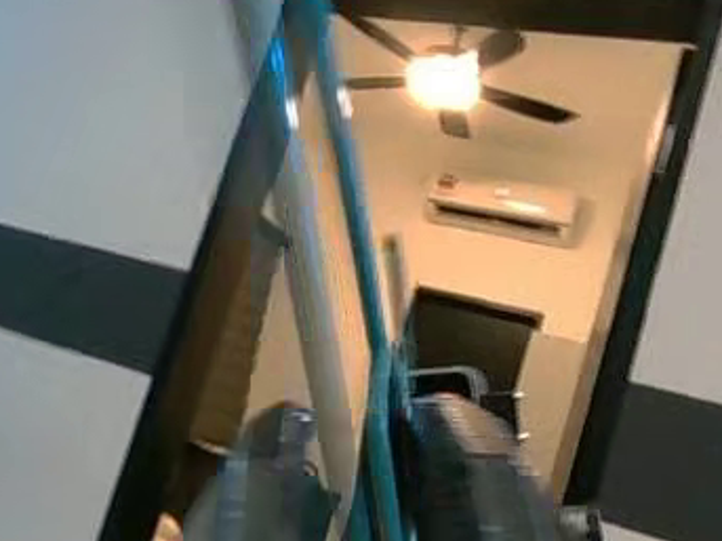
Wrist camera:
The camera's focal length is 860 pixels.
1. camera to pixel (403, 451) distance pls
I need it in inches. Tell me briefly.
About 4 in.
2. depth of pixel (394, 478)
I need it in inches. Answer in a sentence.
It's 4 in away.
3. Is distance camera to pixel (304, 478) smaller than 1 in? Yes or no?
no
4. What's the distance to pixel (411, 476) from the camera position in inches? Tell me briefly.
4 in.
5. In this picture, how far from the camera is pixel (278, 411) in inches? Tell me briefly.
Maybe 4 in.
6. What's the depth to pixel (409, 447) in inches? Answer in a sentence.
The depth is 4 in.
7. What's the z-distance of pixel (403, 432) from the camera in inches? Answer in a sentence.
It's 4 in away.
